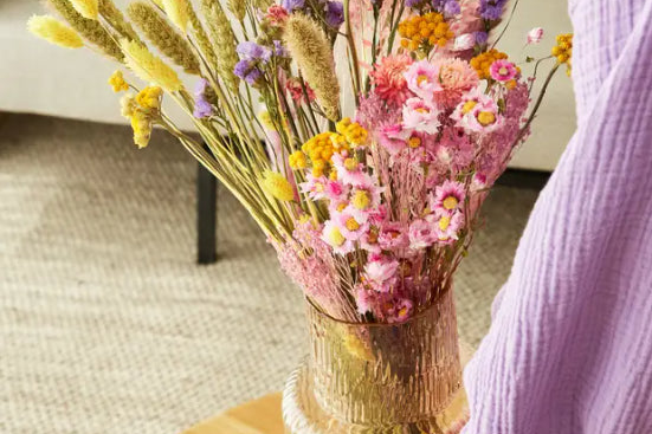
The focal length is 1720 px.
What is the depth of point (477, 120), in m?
1.325
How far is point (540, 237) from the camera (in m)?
1.194
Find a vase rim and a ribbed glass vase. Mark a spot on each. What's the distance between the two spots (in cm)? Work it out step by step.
Vase rim: pixel (385, 324), depth ≈ 146.4 cm
Ribbed glass vase: pixel (370, 397), depth ≈ 150.3 cm
Offset across the image ≈ 6.9 cm
Depth offset = 150.3 - 146.4 = 3.9 cm
Total distance = sqrt(offset across the image^2 + depth offset^2) = sqrt(6.9^2 + 3.9^2) = 7.9 cm
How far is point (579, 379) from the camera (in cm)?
124.8
